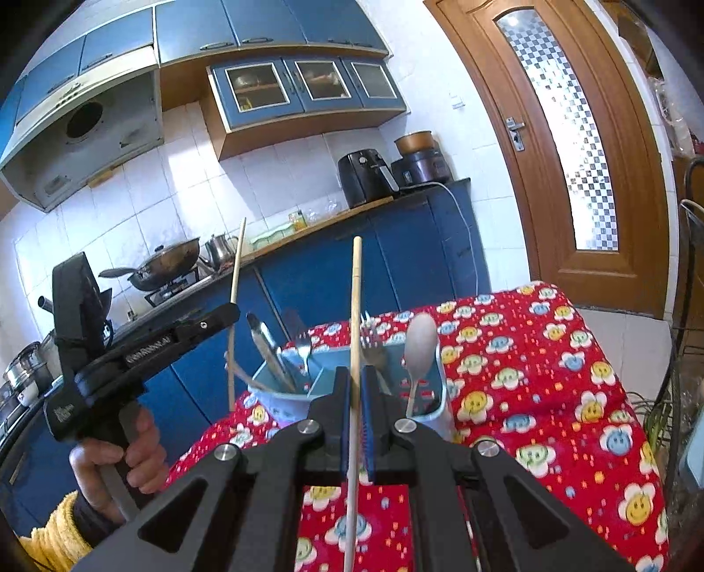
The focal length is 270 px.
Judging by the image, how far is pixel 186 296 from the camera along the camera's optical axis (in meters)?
0.663

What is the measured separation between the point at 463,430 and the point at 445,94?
5.330 feet

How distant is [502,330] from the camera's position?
1.174 feet

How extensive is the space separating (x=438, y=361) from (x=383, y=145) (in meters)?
1.822

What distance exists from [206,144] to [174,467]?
1383mm

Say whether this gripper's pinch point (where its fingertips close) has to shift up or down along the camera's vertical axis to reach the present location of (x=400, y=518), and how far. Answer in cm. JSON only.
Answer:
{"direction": "down", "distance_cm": 14.3}

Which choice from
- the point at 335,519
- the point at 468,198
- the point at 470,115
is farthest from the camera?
the point at 468,198

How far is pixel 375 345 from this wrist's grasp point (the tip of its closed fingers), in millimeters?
118

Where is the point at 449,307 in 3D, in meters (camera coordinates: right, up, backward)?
(0.182, -0.003, -0.484)

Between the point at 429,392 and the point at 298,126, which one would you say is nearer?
the point at 429,392

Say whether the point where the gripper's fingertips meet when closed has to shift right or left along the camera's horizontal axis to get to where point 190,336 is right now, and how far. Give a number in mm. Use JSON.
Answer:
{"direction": "left", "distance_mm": 113}

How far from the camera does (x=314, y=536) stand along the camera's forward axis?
6.98 inches

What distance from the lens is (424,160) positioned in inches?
49.78

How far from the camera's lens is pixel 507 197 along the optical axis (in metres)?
1.202

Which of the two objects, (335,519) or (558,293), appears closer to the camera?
(335,519)

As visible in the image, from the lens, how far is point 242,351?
78.2cm

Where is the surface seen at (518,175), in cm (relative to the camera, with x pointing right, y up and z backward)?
(85.1, 66.9, -108.1)

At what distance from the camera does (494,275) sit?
1.512 metres

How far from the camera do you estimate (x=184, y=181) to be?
101.4 cm

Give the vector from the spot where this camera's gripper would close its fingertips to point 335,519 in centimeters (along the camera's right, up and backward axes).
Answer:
(-1.8, -16.1, -6.2)

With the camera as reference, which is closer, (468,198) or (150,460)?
(150,460)

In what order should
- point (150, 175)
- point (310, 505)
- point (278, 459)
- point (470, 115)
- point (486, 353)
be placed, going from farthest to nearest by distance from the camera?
point (470, 115), point (150, 175), point (486, 353), point (310, 505), point (278, 459)

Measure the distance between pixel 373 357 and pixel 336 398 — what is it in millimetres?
157

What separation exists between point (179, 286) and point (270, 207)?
2.105 feet

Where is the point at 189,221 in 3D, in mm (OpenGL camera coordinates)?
(-769, 397, -1061)

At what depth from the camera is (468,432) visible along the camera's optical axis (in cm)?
25.1

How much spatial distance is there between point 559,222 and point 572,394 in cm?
126.7
